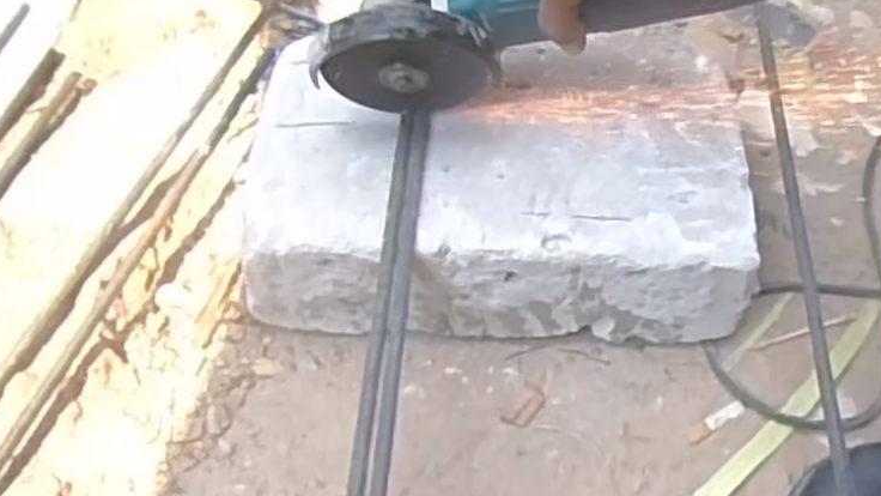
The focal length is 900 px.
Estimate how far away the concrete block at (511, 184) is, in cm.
62.9
